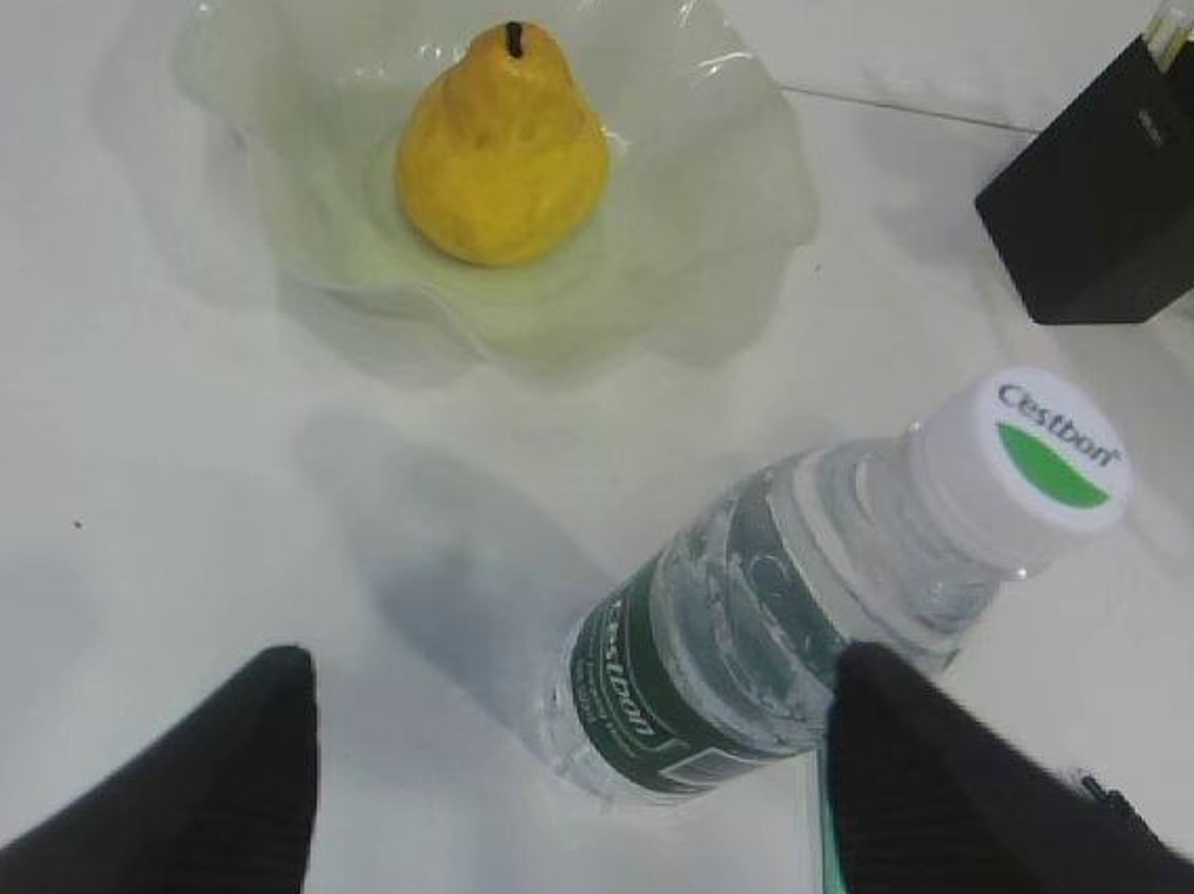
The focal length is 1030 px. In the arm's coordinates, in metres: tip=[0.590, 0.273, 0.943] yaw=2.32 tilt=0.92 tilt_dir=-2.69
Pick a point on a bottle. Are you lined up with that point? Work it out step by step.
Bottle: pixel (787, 628)
Where the gripper would land if lowered vertically: (309, 879)
Offset right in the image ≈ 0.068 m
Offset up in the image ≈ 0.038 m
Image right, in the arm's axes = (cos(yaw), sin(yaw)) = (cos(2.32), sin(2.32)) = (-0.681, 0.732)
Image up, in the arm's axes = (-sin(yaw), cos(yaw)) = (-0.732, -0.681)
Move = offset right * image right + offset up * image up = 0.068 * (-0.681, 0.732) + 0.038 * (-0.732, -0.681) = (-0.074, 0.024) m
Goal = tip + move = (0.590, 0.273) + (-0.074, 0.024) = (0.516, 0.297) m
Length of the move = sqrt((-0.074)^2 + 0.024^2) = 0.078 m
Lined up (within 0.02 m)? 0.078 >= 0.02, so no
